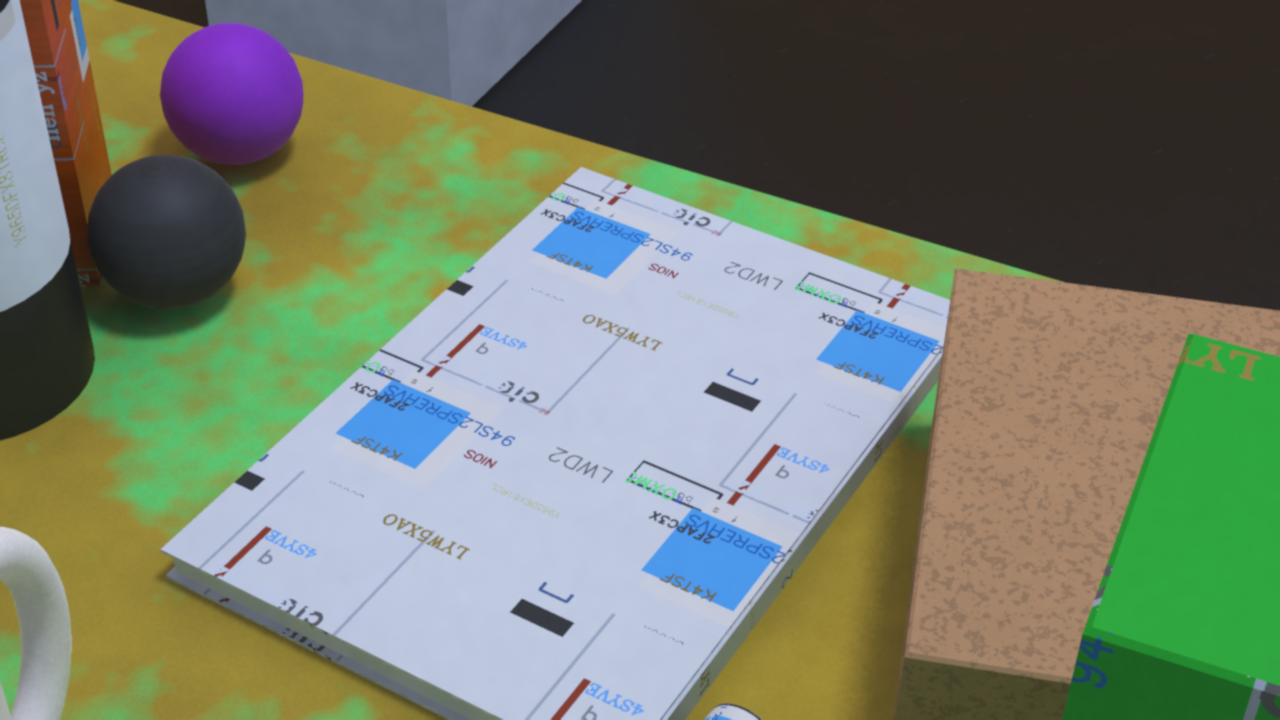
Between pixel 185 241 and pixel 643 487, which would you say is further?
pixel 185 241

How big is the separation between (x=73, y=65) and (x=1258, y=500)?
38.5 centimetres

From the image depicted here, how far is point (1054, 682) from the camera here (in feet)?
1.277

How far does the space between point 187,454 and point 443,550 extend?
0.271ft

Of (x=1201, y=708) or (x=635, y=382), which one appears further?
(x=635, y=382)

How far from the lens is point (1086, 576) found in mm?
410

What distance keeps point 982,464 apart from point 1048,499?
0.017m

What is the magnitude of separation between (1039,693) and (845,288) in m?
0.183

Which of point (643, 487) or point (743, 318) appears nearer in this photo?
point (643, 487)

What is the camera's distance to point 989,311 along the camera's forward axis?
476mm

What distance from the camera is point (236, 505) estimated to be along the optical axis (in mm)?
483

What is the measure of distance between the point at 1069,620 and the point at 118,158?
346mm

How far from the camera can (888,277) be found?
1.877 ft

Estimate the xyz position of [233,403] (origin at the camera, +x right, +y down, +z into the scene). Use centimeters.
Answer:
(-10.8, 1.2, 52.6)

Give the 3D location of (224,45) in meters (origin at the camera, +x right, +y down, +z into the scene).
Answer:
(-0.123, -0.093, 0.584)

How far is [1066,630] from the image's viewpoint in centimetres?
39.8

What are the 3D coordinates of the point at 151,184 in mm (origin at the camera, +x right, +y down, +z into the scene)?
(-131, -47, 530)

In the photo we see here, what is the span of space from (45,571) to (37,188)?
131mm

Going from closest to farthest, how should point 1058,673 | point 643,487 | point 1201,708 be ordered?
point 1201,708 < point 1058,673 < point 643,487

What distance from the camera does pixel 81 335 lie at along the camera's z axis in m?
0.524

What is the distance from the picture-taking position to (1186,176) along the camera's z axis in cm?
175.0

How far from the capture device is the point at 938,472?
0.433 m

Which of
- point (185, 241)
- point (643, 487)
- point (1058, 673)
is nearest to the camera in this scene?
point (1058, 673)
